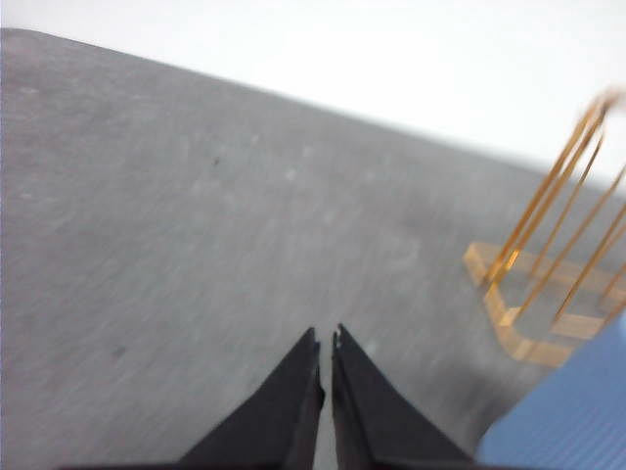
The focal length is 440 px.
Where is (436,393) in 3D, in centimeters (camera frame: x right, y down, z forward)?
(6.9, 9.9, 27.9)

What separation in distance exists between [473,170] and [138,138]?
45.3 cm

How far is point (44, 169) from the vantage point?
0.36 meters

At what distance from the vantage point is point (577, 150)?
0.33 metres

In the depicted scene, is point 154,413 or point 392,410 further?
point 154,413

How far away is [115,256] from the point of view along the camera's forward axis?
0.30 metres

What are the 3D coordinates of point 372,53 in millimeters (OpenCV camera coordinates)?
(68, -265, 652)

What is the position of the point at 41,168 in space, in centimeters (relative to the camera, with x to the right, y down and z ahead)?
(-22.6, -5.2, 35.6)

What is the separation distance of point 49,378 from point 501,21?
0.67m

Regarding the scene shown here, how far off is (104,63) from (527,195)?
60.4cm

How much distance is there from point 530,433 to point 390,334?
0.351ft

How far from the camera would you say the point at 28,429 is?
194 mm

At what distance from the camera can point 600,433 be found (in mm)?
195

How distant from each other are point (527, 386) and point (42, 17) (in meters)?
0.74

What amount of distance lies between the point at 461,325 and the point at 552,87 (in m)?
0.51

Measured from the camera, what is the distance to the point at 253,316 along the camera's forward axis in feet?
0.94

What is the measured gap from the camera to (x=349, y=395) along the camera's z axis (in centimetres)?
8.9

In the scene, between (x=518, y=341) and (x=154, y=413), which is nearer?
(x=154, y=413)

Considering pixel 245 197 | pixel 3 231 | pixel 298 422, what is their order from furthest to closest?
pixel 245 197, pixel 3 231, pixel 298 422

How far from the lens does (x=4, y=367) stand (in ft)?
0.70

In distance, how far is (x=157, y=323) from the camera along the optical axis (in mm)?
262

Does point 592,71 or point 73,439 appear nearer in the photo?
point 73,439

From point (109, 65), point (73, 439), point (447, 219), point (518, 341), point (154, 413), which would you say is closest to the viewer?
point (73, 439)
